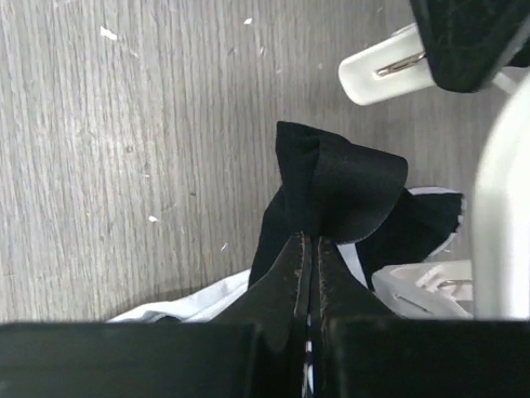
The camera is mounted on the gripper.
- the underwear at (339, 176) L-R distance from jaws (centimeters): right: 0.9
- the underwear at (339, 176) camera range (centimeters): 13.8
